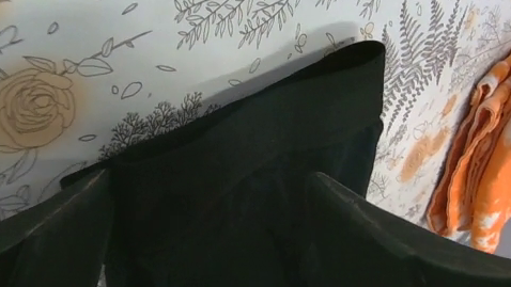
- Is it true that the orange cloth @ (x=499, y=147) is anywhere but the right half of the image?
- No
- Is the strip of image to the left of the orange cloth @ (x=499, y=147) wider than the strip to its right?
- Yes
